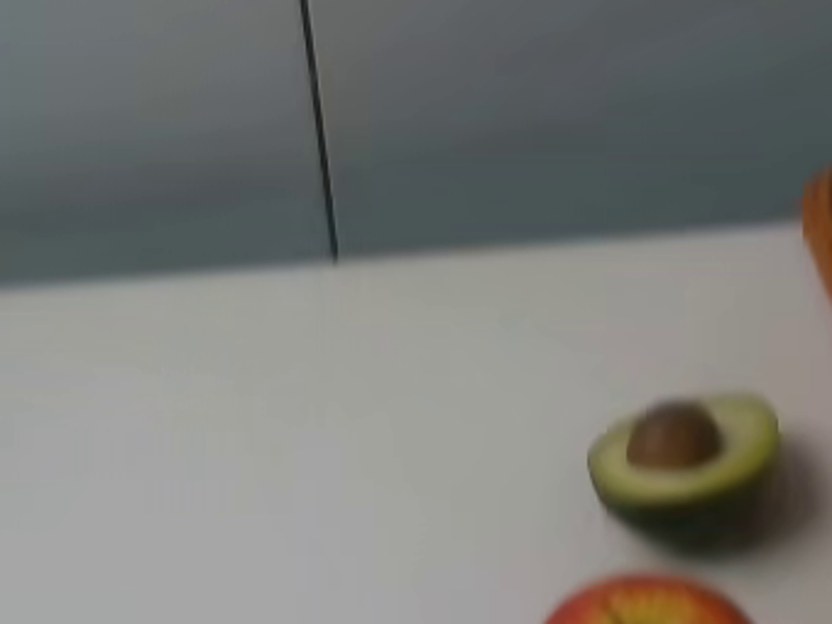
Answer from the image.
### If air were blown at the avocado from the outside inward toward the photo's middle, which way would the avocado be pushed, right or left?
Left

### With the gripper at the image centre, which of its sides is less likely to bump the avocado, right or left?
Left

